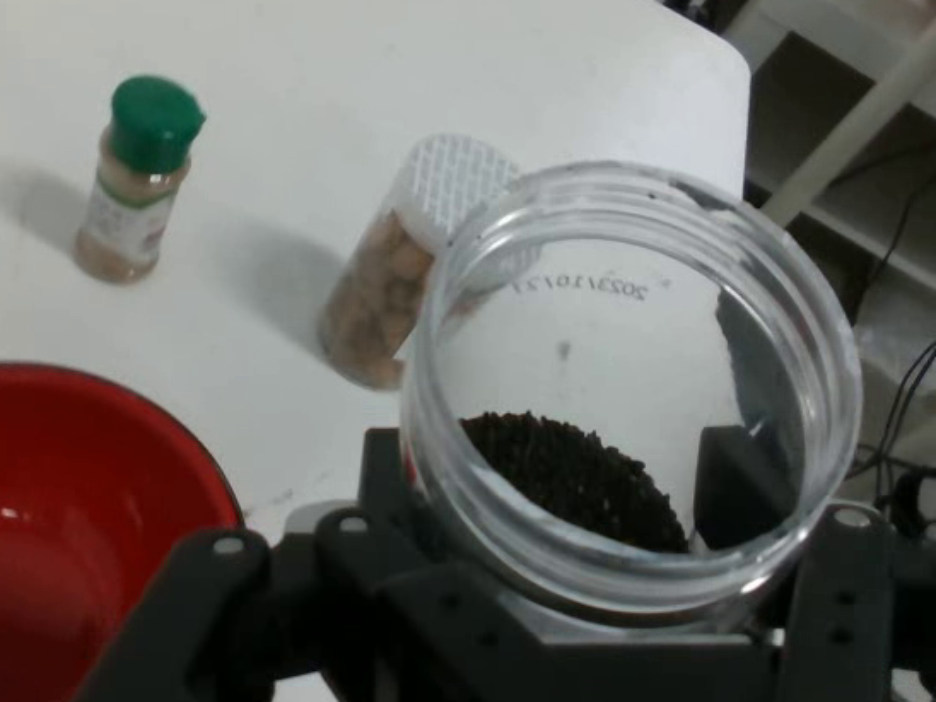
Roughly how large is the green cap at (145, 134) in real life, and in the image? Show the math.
Real size ~ 4.0 cm
Edges: (131, 168), (170, 81)
Apparent size = sqrt((170 - 131)**2 + (168 - 81)**2) = 95 px
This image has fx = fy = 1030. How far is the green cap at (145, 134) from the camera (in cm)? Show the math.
Distance from the camera = focal length * real size / apparent size = 1030 * 4.0 / 95 = 43.4 cm
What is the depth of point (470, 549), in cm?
14.8
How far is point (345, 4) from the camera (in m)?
0.67
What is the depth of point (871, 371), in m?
1.53
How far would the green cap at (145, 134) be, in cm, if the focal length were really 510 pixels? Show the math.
Distance from the camera = focal length * real size / apparent size = 510 * 4.0 / 95 = 21.5 cm
